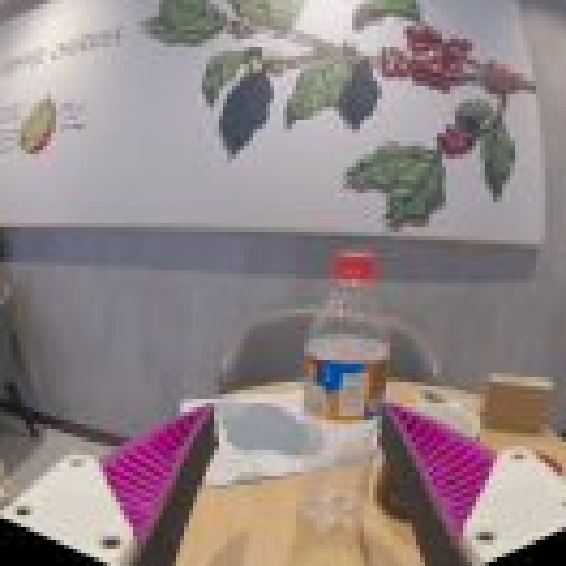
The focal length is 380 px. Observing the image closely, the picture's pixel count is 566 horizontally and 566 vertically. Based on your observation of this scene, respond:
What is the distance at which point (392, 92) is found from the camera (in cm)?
124.4

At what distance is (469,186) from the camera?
1285 mm

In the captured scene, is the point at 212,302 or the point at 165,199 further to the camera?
the point at 212,302

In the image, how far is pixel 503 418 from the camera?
0.457 metres

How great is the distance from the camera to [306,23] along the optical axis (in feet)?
3.981

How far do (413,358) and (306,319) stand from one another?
1.261 ft

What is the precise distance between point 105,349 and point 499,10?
2380mm

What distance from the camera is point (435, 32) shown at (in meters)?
1.191

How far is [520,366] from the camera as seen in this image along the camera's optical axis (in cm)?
143.1

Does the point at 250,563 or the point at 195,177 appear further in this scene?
the point at 195,177

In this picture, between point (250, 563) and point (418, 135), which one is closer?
point (250, 563)

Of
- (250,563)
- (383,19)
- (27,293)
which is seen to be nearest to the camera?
(250,563)

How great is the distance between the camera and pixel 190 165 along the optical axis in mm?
1320

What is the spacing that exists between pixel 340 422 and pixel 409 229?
1.175 metres

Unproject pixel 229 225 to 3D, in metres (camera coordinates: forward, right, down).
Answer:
(1.349, -0.196, -0.210)

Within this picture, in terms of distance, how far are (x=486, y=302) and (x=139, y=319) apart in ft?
4.713

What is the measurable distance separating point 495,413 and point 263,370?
795 mm

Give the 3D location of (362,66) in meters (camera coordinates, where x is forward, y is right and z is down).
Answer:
(1.233, 0.297, -0.821)

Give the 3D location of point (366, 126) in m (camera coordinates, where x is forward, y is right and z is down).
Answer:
(1.270, 0.305, -0.573)

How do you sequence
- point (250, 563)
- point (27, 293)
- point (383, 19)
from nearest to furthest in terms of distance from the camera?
1. point (250, 563)
2. point (383, 19)
3. point (27, 293)

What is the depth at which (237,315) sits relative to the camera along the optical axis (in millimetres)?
1447

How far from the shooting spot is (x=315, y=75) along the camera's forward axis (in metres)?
1.247

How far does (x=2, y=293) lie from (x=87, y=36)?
1.239 meters
